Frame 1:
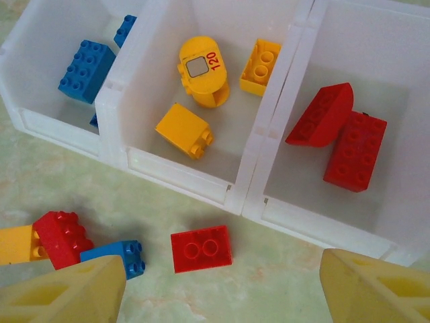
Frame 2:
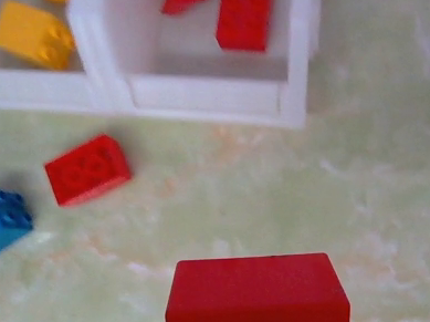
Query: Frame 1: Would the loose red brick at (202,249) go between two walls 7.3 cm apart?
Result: yep
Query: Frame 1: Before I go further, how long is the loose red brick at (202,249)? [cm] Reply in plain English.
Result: In the real world, the longest dimension of the loose red brick at (202,249) is about 4.9 cm.
